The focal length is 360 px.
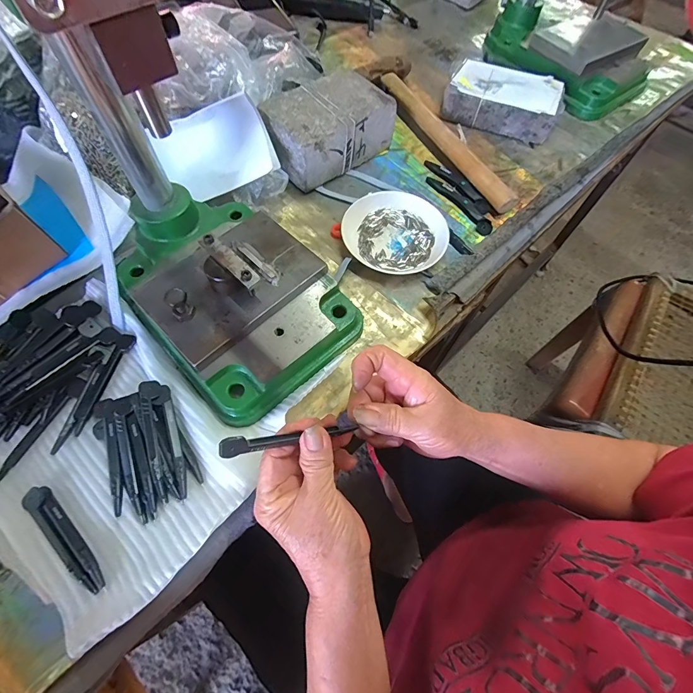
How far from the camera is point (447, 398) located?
0.902ft

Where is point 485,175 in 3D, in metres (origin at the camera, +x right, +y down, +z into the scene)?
(0.171, -0.211, 0.445)

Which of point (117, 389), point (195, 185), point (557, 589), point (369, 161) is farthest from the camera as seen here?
point (369, 161)

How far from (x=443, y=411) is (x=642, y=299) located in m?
0.498

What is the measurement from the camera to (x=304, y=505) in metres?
0.236

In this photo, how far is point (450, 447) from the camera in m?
0.268

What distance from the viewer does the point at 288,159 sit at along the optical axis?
430 mm

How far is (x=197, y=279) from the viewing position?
1.070ft

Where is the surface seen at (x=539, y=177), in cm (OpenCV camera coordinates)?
(25.3, -22.3, 47.5)

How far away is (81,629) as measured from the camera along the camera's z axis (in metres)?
0.237

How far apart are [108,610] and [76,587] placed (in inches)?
1.38

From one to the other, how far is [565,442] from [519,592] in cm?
12.3

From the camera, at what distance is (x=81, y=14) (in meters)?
0.140

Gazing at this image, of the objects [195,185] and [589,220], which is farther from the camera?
[589,220]

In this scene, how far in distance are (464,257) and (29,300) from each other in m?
0.444

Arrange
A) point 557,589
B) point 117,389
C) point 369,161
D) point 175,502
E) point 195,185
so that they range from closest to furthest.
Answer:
point 557,589 → point 175,502 → point 117,389 → point 195,185 → point 369,161

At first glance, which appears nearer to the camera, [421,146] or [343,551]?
[343,551]

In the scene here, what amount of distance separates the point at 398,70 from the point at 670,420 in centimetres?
63.0

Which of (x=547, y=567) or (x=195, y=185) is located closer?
(x=547, y=567)

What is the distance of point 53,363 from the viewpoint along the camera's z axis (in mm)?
316

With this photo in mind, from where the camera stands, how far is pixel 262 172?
407 mm

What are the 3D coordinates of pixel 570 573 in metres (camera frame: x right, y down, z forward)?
(0.140, 0.141, 0.225)

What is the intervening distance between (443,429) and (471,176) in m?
0.344
